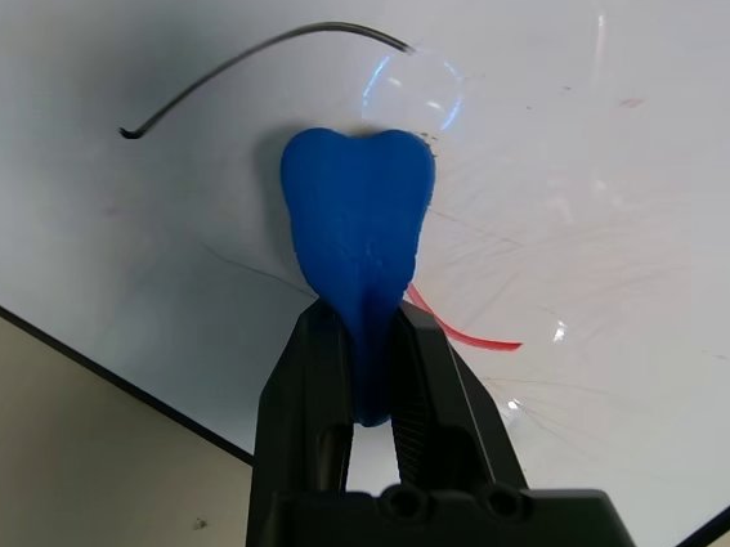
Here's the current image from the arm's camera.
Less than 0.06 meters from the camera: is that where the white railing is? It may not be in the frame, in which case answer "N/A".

N/A

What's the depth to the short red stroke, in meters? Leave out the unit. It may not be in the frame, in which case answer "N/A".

0.155

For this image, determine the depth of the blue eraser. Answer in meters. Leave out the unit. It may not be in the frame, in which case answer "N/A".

0.120

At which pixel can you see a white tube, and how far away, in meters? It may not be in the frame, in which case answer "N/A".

N/A

